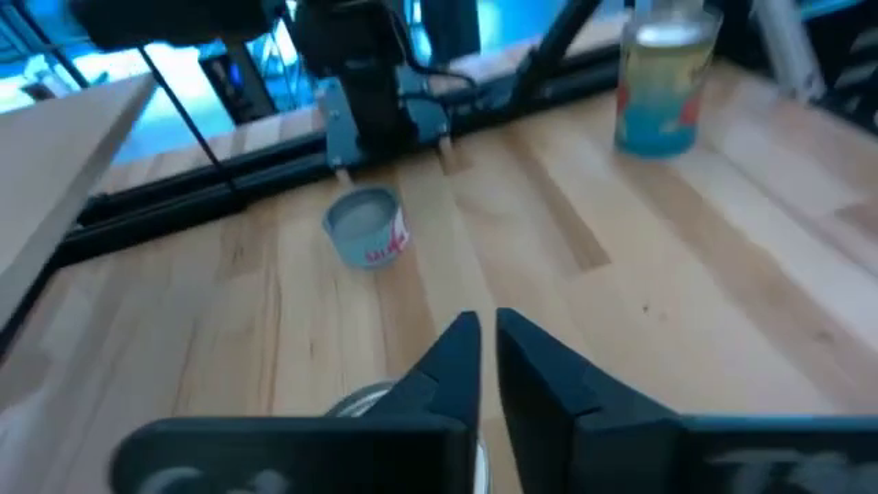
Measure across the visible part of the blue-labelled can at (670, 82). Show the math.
True span ≈ 6.1 cm
Edges: (621, 73), (701, 89)
Span in pixels = √((701 - 621)² + (89 - 73)²) = 82 px
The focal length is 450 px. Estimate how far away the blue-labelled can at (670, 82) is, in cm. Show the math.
Depth = focal length × true span / span in pixels = 450 × 6.1 / 82 = 33.5 cm
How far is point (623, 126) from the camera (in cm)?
37.8
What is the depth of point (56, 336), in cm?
36.7
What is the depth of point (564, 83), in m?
0.46
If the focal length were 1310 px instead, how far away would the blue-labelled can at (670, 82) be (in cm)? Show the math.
Depth = focal length × true span / span in pixels = 1310 × 6.1 / 82 = 97.5 cm
